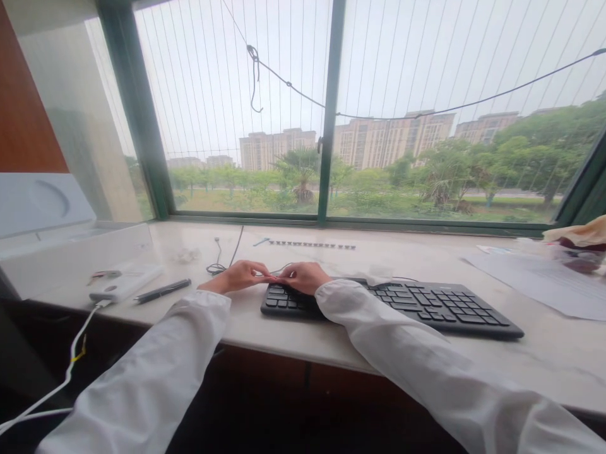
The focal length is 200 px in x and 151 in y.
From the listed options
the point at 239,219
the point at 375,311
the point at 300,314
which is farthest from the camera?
the point at 239,219

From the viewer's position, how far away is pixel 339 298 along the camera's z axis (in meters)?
0.33

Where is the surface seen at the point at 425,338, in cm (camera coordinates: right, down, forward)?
(15.1, 18.5, 26.7)

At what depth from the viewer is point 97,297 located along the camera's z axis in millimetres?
359

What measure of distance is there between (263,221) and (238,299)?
76.1cm

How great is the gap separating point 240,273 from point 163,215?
41.11 inches

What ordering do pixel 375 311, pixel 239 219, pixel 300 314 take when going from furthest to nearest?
pixel 239 219 → pixel 300 314 → pixel 375 311

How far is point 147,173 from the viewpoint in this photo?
3.218 ft

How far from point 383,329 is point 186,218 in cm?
123.3

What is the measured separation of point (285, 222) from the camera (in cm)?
108.6

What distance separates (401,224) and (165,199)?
1281 mm

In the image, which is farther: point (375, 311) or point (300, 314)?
point (300, 314)

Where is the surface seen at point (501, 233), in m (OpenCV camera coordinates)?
(0.822, 0.037, 0.931)

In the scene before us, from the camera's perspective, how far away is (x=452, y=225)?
0.95m

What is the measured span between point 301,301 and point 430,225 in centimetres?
83.7

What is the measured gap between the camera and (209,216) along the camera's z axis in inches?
44.16

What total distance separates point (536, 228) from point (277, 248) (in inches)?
40.76

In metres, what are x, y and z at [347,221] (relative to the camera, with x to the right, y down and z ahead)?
(0.202, -0.035, 0.956)

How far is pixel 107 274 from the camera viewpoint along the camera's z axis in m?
0.47

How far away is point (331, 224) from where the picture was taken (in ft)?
3.18

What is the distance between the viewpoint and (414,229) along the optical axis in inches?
38.37

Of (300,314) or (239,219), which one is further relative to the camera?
(239,219)
